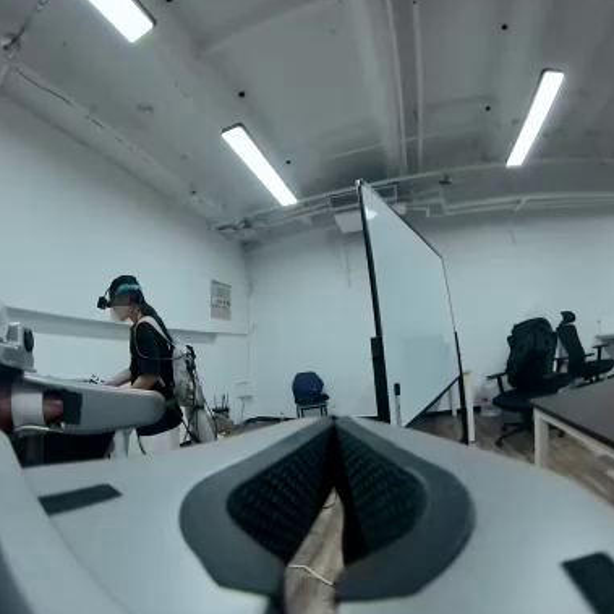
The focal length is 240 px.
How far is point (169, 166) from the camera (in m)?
2.25
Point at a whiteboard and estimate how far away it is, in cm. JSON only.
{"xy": [410, 310], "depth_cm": 99.6}
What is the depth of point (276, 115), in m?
2.19
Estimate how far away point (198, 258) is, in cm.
317.7
